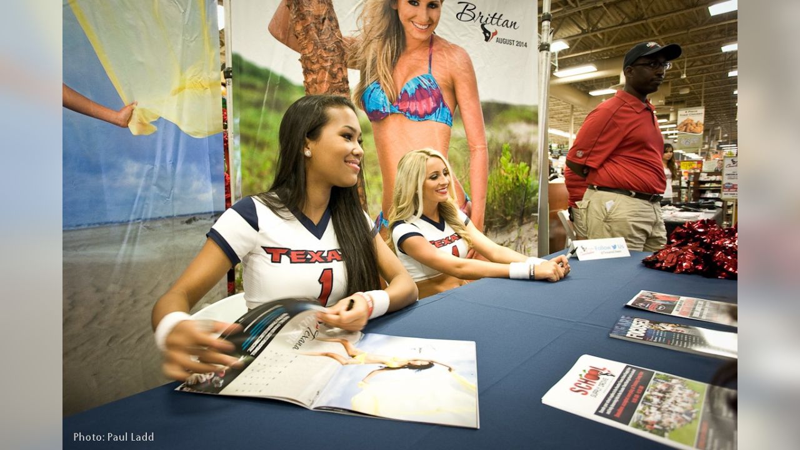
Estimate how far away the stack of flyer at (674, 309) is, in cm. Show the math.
Opposite edges: (626, 302), (737, 320)
Real size ≈ 31.4 cm
Apparent size = √((737 − 626)² + (320 − 302)²) = 112 px
Focal length ≈ 400 px
Depth = focal length × real size / apparent size = 400 × 31.4 / 112 = 112.1 cm
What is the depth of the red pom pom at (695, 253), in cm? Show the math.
Opposite edges: (641, 260), (737, 273)
Real size ≈ 38.3 cm
Apparent size = √((737 − 641)² + (273 − 260)²) = 97 px
Depth = focal length × real size / apparent size = 400 × 38.3 / 97 = 157.9 cm
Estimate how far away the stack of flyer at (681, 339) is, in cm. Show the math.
Opposite edges: (612, 327), (737, 347)
Real size ≈ 28.1 cm
Apparent size = √((737 − 612)² + (347 − 327)²) = 127 px
Depth = focal length × real size / apparent size = 400 × 28.1 / 127 = 88.5 cm
